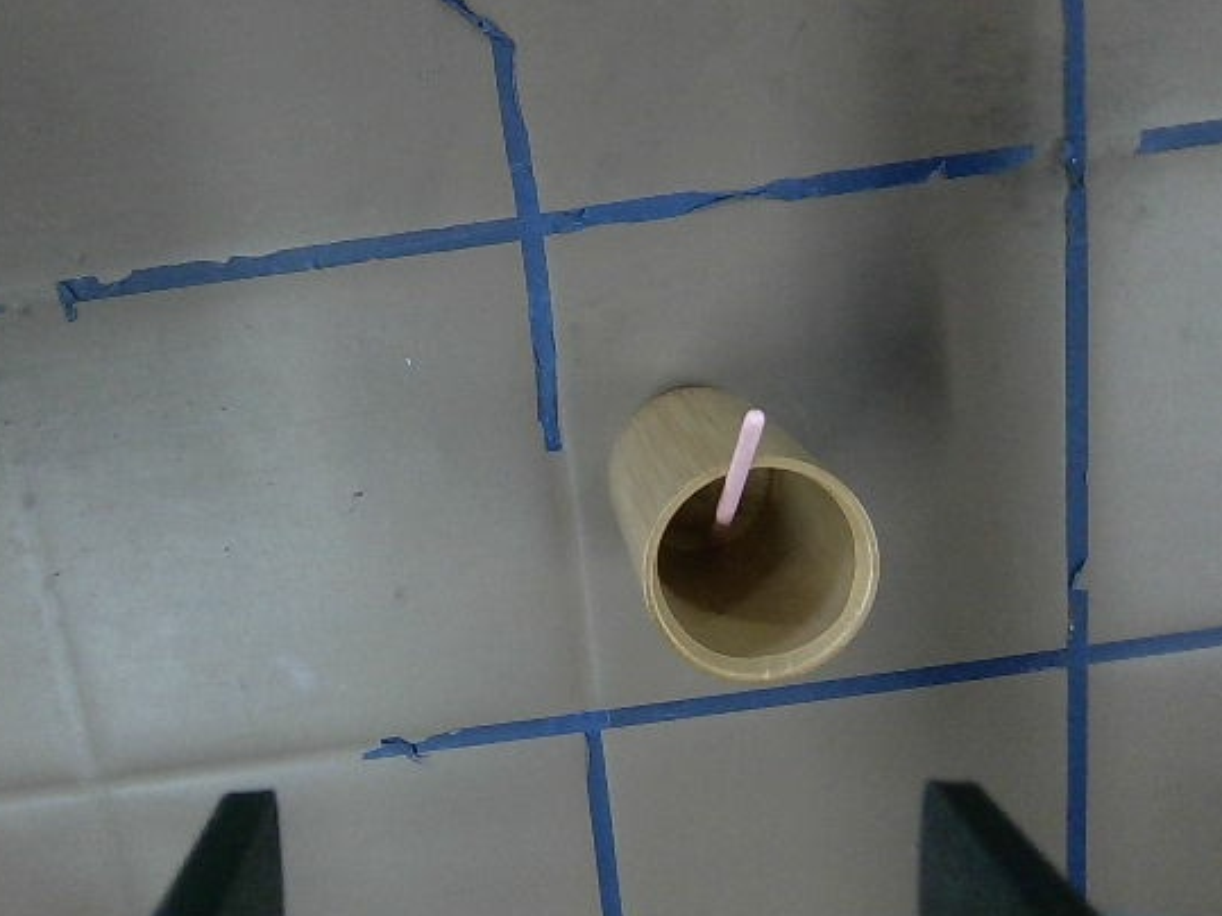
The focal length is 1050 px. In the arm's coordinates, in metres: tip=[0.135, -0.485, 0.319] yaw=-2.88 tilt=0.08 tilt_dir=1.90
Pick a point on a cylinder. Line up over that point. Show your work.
Cylinder: at (756, 599)
Spot straight below the gripper: (541, 435)
Offset right in the picture ≈ 0.083 m
Offset up in the picture ≈ -0.055 m
Picture right, in the arm's axes = (cos(yaw), sin(yaw)) = (cos(-2.88), sin(-2.88)) = (-0.966, -0.259)
Picture up, in the arm's axes = (-sin(yaw), cos(yaw)) = (0.259, -0.966)
Move = offset right * picture right + offset up * picture up = 0.083 * (-0.966, -0.259) + (-0.055) * (0.259, -0.966) = (-0.094, 0.032) m
New position = tip + move = (0.135, -0.485) + (-0.094, 0.032) = (0.041, -0.453) m
Length of the move = sqrt((-0.094)^2 + 0.032^2) = 0.099 m
Lined up already (within 0.02 m)? 0.099 >= 0.02, so no
